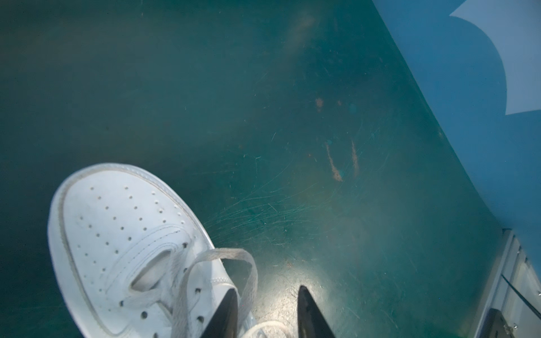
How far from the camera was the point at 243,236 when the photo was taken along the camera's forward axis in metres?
0.201

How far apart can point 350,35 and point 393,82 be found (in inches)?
4.71

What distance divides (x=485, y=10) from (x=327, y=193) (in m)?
0.418

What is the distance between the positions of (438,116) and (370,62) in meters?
0.209

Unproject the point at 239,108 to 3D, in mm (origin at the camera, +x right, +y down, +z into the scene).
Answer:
(-32, -87, 229)

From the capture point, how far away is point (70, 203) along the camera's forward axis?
0.115 metres

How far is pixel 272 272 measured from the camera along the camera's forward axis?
0.675 ft

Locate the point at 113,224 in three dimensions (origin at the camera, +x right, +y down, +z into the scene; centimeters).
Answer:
(-9.2, 2.2, 11.4)

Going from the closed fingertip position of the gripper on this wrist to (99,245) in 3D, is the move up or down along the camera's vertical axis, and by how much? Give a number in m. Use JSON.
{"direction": "up", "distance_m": 0.018}

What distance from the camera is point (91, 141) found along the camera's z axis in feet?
0.546

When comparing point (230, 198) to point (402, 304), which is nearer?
point (230, 198)

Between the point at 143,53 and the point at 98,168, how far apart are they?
0.467ft

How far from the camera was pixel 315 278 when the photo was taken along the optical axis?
224 mm

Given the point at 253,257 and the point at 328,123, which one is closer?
the point at 253,257

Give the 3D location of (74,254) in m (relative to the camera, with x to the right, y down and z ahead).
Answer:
(-0.115, 0.038, 0.113)

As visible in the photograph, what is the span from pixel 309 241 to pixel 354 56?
1.050 feet

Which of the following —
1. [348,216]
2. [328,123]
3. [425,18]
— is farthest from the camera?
[425,18]

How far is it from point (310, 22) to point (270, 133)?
0.216 m

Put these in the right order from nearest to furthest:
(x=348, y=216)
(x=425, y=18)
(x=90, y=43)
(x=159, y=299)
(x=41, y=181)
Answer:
(x=159, y=299) → (x=41, y=181) → (x=90, y=43) → (x=348, y=216) → (x=425, y=18)

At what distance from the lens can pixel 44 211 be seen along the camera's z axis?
0.146 m

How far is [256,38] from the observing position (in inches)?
10.27

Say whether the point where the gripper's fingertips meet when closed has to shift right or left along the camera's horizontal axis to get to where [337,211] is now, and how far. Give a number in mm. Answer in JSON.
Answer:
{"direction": "right", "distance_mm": 98}

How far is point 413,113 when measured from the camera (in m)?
0.377

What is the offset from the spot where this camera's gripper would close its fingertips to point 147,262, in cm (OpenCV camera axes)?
(-6.7, -1.0, 1.5)

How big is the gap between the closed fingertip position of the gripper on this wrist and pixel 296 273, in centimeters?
13.4

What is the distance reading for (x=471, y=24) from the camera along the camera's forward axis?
13.44 inches

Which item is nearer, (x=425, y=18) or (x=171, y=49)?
(x=171, y=49)
